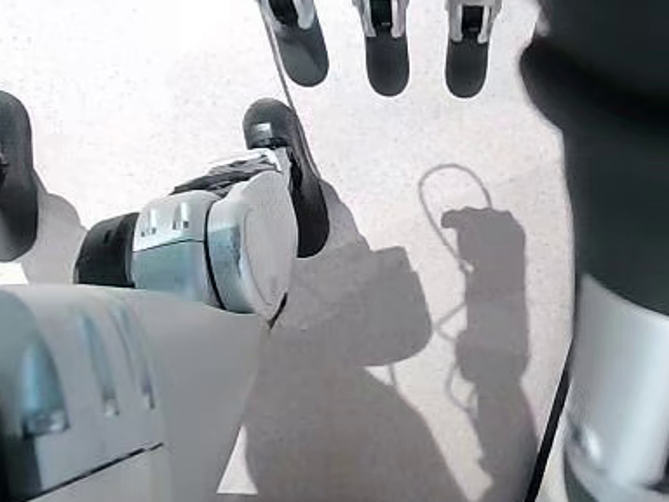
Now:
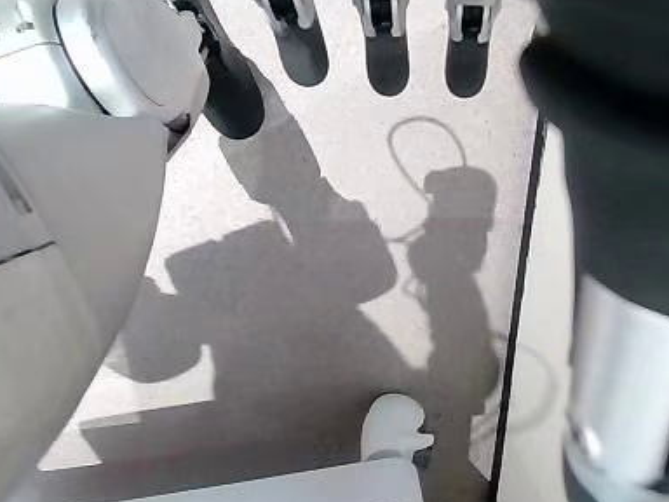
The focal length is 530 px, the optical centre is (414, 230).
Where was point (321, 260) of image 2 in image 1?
[353, 380]
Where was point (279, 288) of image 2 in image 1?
[307, 400]
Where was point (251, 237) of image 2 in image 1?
[291, 347]
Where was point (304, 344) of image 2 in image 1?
[319, 460]
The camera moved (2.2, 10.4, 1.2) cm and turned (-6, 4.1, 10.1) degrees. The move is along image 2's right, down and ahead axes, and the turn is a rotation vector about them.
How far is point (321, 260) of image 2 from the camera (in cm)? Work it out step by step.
Match in image 1: (353, 380)
Lens distortion: small
With the camera's turn undone = (353, 380) rotated by (6, -4.1, -10.1) degrees = (338, 334)
Parallax in y = 334 - 260 = 74 px
Pixels from centre = 334 - 230 = 104 px
Depth = (focal length * move down - pixels from centre * move ahead) / parallax = (530 * 10.4 - 104 * 1.2) / 74 = (5512 - 124.8) / 74 = 5387.2 / 74 = 72.8 cm
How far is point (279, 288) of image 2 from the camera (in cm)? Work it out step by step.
Match in image 1: (307, 400)
Lens distortion: small
With the camera's turn undone = (307, 400) rotated by (6, -4.1, -10.1) degrees = (297, 362)
Parallax in y = 362 - 288 = 74 px
Pixels from centre = 362 - 230 = 132 px
Depth = (focal length * move down - pixels from centre * move ahead) / parallax = (530 * 10.4 - 132 * 1.2) / 74 = (5512 - 158.4) / 74 = 5353.6 / 74 = 72.3 cm
